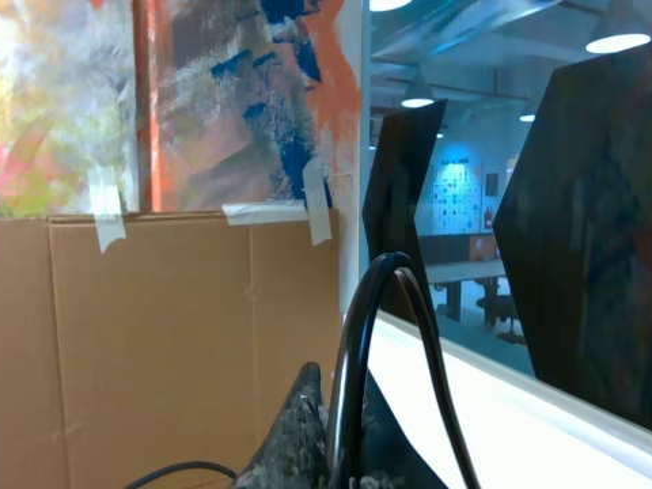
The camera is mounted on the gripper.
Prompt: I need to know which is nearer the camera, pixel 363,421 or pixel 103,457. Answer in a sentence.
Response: Of pixel 363,421 and pixel 103,457, nearest the camera position is pixel 363,421.

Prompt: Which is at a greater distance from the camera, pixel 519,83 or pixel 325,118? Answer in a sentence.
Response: Of the two, pixel 519,83 and pixel 325,118, the farther is pixel 325,118.

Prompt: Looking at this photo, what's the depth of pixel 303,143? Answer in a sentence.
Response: Looking through the camera, pixel 303,143 is about 1058 millimetres away.

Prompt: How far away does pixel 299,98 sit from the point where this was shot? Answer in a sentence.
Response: Pixel 299,98 has a depth from the camera of 1048 millimetres.

